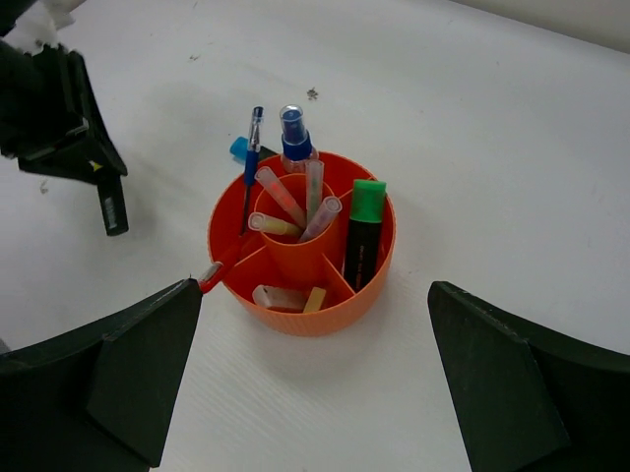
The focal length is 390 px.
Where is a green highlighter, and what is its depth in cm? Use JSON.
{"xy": [368, 192], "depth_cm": 30.4}
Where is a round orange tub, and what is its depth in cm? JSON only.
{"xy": [272, 261], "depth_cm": 31.0}
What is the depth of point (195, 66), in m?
0.55
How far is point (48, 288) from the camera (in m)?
0.41
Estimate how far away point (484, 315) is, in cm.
10.3
